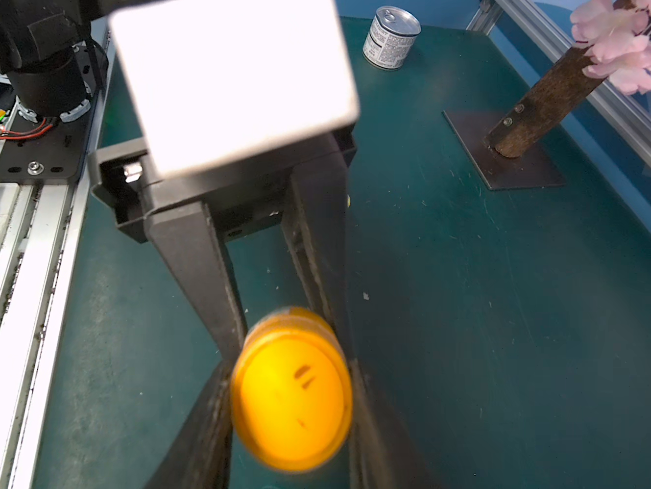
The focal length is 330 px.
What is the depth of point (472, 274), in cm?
36.7
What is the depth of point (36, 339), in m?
0.26
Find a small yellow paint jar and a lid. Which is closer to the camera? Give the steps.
Small yellow paint jar: at (292, 390), depth ≈ 8.5 cm
Lid: at (397, 20), depth ≈ 53.8 cm
Compare the depths: 8.5 < 53.8
Answer: small yellow paint jar
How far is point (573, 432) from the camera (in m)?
0.30
